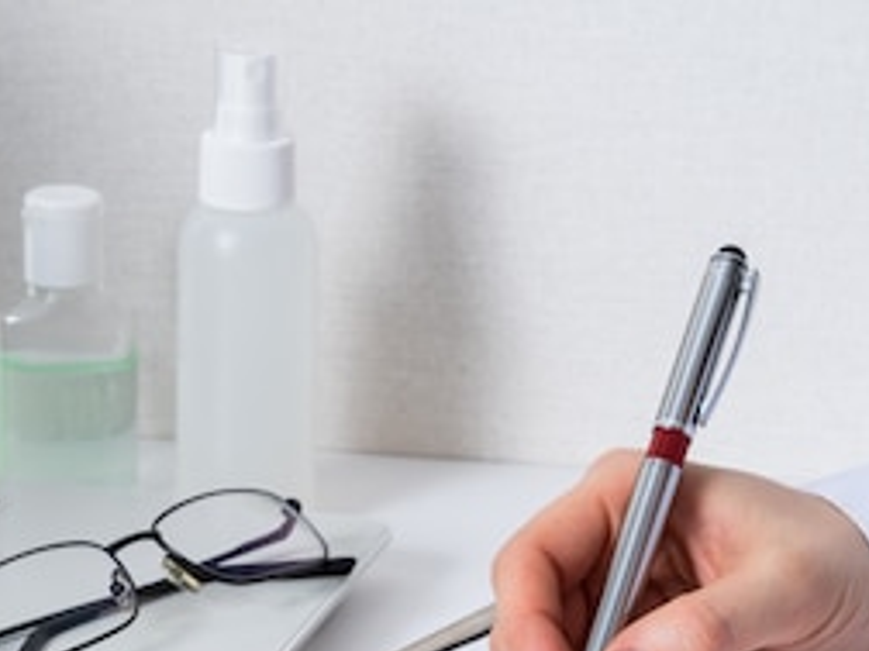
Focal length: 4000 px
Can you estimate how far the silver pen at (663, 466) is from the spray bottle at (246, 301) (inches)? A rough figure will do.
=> About 8 inches.
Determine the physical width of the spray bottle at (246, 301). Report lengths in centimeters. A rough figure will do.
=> 4 centimeters
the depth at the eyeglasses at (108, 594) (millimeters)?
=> Close to 1093 millimeters.
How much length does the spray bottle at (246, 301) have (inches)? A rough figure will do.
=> 5 inches end to end.
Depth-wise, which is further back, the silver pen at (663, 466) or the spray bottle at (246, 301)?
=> That would be the spray bottle.
